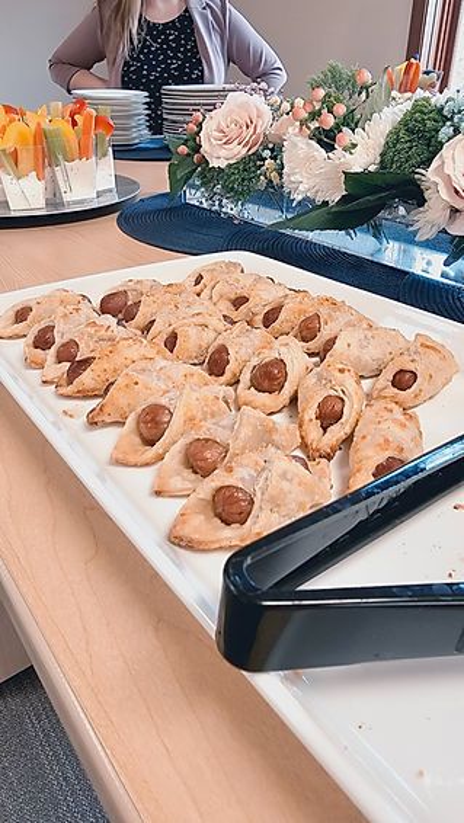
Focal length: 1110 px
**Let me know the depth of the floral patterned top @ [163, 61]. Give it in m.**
The camera is 2.501 m from the floral patterned top @ [163, 61].

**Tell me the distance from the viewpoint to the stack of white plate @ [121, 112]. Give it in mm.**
Maybe 1946 mm.

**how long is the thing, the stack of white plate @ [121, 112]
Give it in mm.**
I'd put the stack of white plate @ [121, 112] at 152 mm.

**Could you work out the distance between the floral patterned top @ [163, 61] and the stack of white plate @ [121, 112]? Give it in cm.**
~61.5 cm

